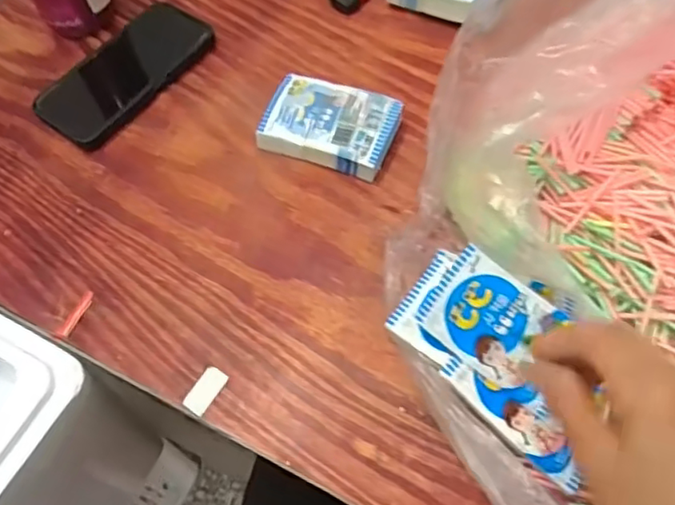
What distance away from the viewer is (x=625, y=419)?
26.4cm

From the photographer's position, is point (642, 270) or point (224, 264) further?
point (224, 264)

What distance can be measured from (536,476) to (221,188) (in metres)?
0.32

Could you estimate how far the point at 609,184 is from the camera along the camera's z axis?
45.2cm

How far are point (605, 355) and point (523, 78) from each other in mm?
217

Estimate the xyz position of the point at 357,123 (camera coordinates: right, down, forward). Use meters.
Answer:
(0.016, -0.104, 0.500)

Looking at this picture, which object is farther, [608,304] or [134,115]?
[134,115]

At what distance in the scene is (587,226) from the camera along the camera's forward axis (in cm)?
44.9

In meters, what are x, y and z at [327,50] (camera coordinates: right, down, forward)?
(-0.009, -0.189, 0.581)

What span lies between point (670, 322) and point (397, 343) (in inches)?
7.31

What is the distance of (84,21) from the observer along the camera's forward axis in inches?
23.28

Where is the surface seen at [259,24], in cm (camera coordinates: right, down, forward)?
(-7.6, -22.1, 60.1)

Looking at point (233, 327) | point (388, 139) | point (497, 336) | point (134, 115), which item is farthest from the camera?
point (134, 115)

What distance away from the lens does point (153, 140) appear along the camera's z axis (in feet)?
1.77

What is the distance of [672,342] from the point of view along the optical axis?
1.365 feet

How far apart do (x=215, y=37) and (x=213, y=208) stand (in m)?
0.19

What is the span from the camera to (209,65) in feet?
1.89

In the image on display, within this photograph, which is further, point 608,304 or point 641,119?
point 641,119

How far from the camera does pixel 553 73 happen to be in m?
0.42

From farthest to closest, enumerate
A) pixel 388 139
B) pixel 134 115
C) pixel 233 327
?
pixel 134 115 > pixel 388 139 > pixel 233 327

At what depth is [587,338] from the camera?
11.69 inches

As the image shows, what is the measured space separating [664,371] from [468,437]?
142 millimetres

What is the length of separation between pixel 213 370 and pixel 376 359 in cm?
11.5
